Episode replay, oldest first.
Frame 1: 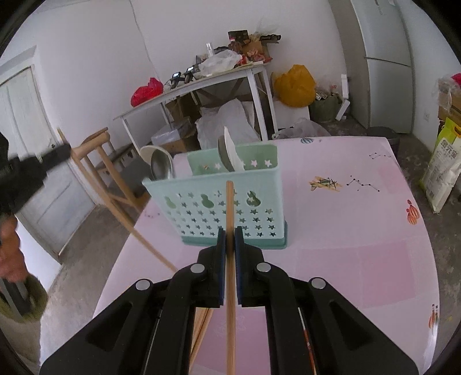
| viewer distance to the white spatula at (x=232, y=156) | 199 millimeters |
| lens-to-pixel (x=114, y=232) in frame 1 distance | 1191 millimeters |
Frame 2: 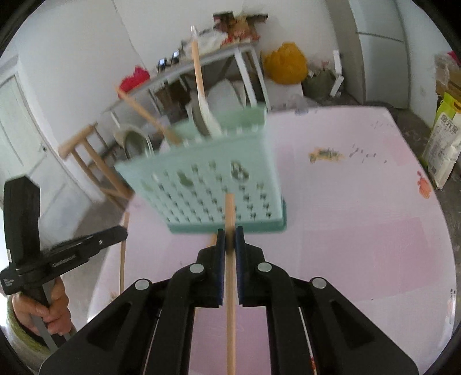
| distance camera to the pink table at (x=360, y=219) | 181 millimeters |
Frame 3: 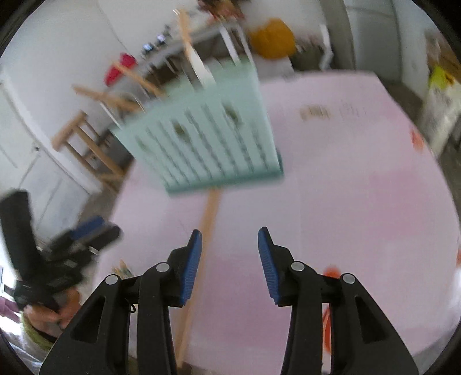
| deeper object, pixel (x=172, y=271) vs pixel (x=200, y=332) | Pixel (x=200, y=332) |
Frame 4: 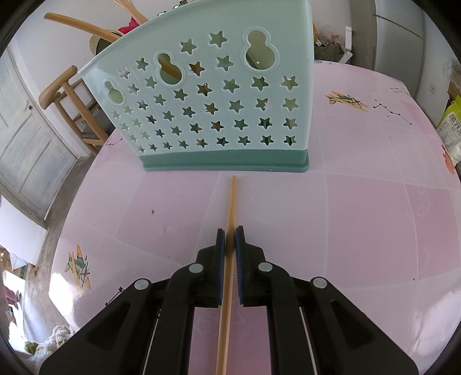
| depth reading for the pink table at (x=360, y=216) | 114 millimeters |
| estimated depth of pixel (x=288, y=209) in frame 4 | 134 millimeters |
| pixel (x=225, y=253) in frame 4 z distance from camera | 124 millimeters |
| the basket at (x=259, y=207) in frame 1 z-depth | 208 millimeters |
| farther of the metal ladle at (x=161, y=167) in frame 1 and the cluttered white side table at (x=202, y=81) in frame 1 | The cluttered white side table |
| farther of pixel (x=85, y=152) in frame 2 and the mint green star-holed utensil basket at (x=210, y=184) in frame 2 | Pixel (x=85, y=152) in frame 2 |
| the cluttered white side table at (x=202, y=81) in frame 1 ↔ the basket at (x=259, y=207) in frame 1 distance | 906 millimeters |
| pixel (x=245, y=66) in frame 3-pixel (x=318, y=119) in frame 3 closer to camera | Pixel (x=245, y=66) in frame 3 |
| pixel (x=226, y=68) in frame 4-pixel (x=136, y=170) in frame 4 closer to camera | Pixel (x=226, y=68) in frame 4 |
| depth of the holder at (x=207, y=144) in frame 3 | 187 millimeters |
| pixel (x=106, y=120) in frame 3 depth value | 1555 millimeters |
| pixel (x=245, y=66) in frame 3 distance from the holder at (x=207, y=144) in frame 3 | 96 millimeters |
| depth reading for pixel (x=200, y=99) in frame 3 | 141 millimeters |
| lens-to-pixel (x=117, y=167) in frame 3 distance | 592 millimeters |
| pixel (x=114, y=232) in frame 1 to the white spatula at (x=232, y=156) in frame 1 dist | 1406 millimeters |
